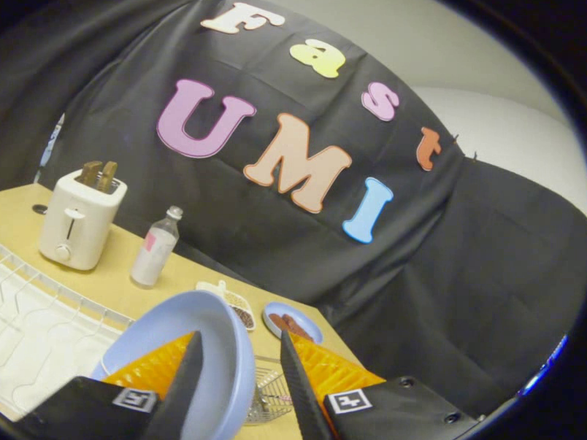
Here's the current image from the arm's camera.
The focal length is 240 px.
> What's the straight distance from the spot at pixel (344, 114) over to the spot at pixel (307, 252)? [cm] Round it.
70 cm
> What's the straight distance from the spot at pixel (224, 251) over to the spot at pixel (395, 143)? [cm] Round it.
99 cm
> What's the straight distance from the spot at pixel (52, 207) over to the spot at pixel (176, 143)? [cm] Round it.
54 cm
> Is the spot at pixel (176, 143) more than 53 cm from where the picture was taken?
yes
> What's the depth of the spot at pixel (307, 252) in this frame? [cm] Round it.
98 cm
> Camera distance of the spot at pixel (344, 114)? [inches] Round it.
37 in
